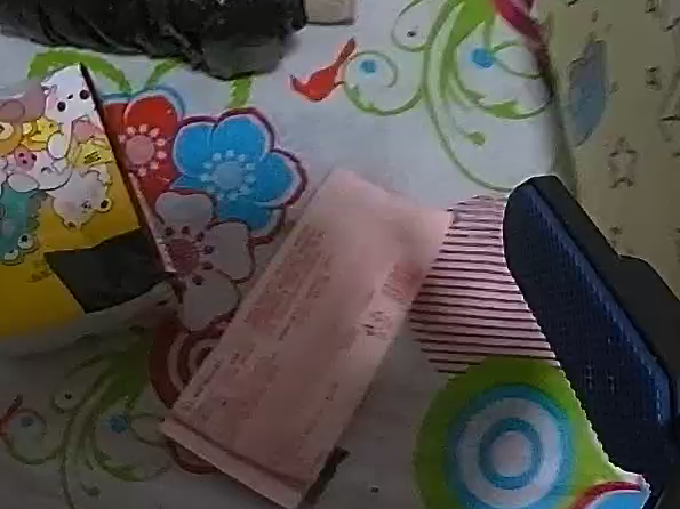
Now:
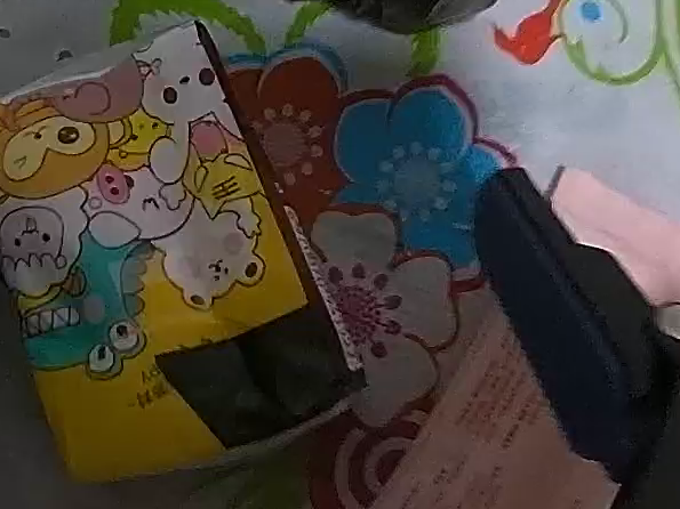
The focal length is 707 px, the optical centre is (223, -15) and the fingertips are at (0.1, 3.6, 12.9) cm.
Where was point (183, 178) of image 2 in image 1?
[67, 155]
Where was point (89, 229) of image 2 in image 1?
[7, 182]
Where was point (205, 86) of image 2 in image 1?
[82, 100]
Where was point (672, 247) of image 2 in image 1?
[416, 223]
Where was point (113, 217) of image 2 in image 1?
[23, 176]
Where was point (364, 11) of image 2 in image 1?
[197, 64]
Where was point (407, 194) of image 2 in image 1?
[222, 183]
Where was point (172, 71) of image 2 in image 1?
[62, 92]
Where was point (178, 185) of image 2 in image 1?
[64, 159]
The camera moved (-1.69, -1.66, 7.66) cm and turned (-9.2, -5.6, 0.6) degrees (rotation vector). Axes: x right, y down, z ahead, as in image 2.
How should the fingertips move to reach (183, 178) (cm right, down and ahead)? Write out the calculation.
Same point in image 1: (67, 155)
Lens distortion: small
Without the rotation = (67, 155) rotated by (9.2, 5.6, -0.6) degrees = (142, 38)
Parallax in y = 38 - 178 = -140 px
Pixels from centre = 38 - (-15) = 53 px
Depth = (focal length × move down - pixels from centre × move ahead) / parallax = (707 × (-1.66) - 53 × 7.66) / (-140) = (-1173.62 - 405.98) / (-140) = -1579.6 / (-140) = 11.3 cm
Right of the camera = (x - centre x) × depth / focal length = (183 - 223) × 11.3 / 707 = -0.6 cm
Down from the camera = (y - centre y) × depth / focal length = (178 - (-15)) × 11.3 / 707 = 3.1 cm
Offset = (right, down, depth) - fingertips = (-0.6, 3.1, 11.3) - (0.1, 3.6, 12.9) = (-0.7, -0.5, -1.6) cm
Between the fingers? yes
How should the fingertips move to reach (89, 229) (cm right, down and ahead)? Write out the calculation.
Same point in image 1: (7, 182)
Lens distortion: significant, but it mostly cancels in the depth
Without the rotation = (7, 182) rotated by (9.2, 5.6, -0.6) degrees = (87, 62)
Parallax in y = 62 - 229 = -167 px
Pixels from centre = 62 - (-15) = 77 px
Depth = (focal length × move down - pixels from centre × move ahead) / parallax = (707 × (-1.66) - 77 × 7.66) / (-167) = (-1173.62 - 589.82) / (-167) = -1763.44 / (-167) = 10.6 cm
Right of the camera ≈ -2.1 cm
Down from the camera ≈ 3.9 cm
Offset = (right, down, depth) - fingertips = (-2.1, 3.9, 10.6) - (0.1, 3.6, 12.9) = (-2.2, 0.3, -2.3) cm
Between the fingers? maybe
